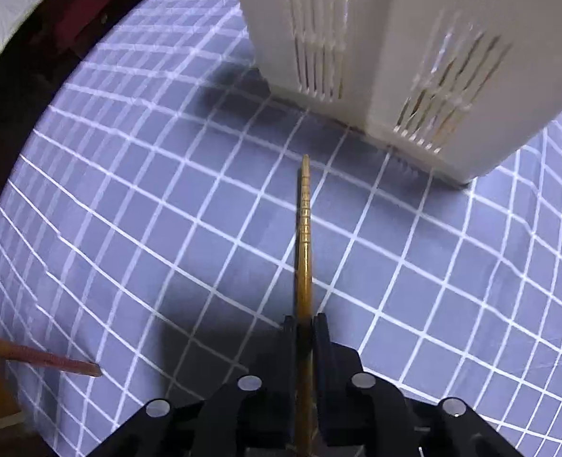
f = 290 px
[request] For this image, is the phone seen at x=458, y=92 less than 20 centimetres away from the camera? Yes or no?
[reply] I don't see a phone.
[request] Locate a checked cloth with one point.
[reply] x=159, y=208
[request] the golden chopstick seen at x=304, y=246 further than 6 centimetres from cam
Yes or no?
[reply] yes
[request] Let me know the depth of the spot at x=352, y=116. A rough figure will do. Reply in plain English.
[reply] Maybe 14 centimetres.
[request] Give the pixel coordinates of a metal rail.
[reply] This image doesn't seem to have a metal rail in it.
